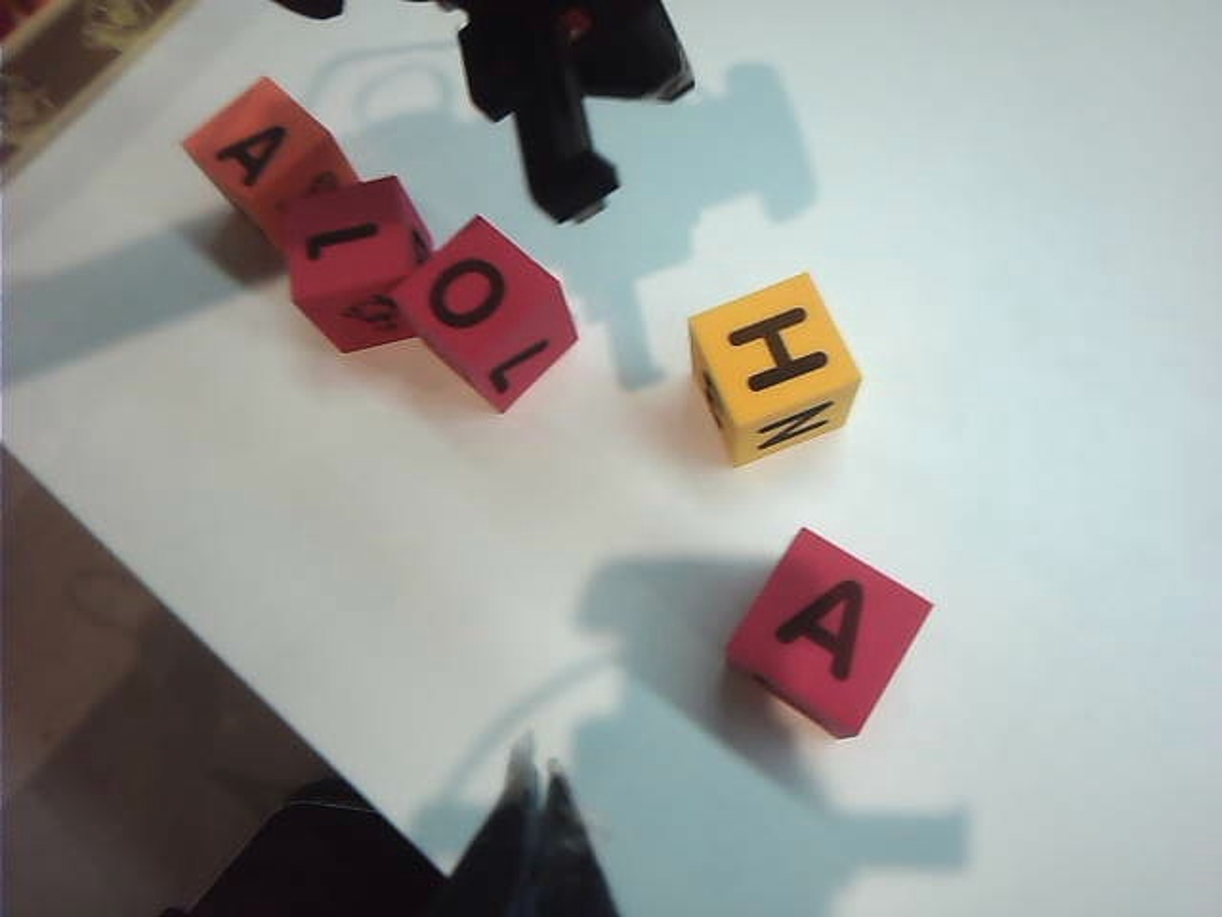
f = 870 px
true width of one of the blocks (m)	0.065
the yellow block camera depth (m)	0.325
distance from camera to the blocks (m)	0.350
